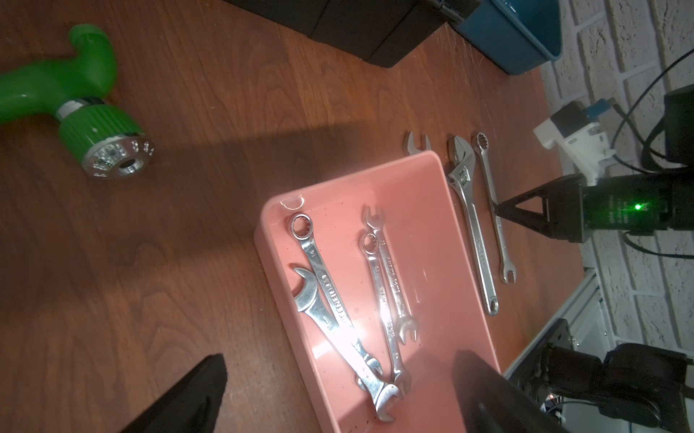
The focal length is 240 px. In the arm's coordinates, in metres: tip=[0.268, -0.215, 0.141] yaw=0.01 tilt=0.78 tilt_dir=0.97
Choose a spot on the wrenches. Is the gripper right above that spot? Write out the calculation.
Wrenches: pixel (330, 294)
Where the gripper would land: (268, 302)
Error right in the image ≈ 0.056 m
Error up in the image ≈ 0.003 m
Image right, in the arm's axes = (cos(yaw), sin(yaw)) = (cos(0.01), sin(0.01)) = (1.000, 0.010)
Image up, in the arm's axes = (-sin(yaw), cos(yaw)) = (-0.010, 1.000)
Move = error right × image right + error up × image up = 0.056 × (1.000, 0.010) + 0.003 × (-0.010, 1.000) = (0.056, 0.004) m
Target = tip + move = (0.268, -0.215) + (0.056, 0.004) = (0.324, -0.211) m
Distance to move = √(0.056² + 0.004²) = 0.056 m
Lined up (within 0.02 m)? 0.056 ≥ 0.02, so no
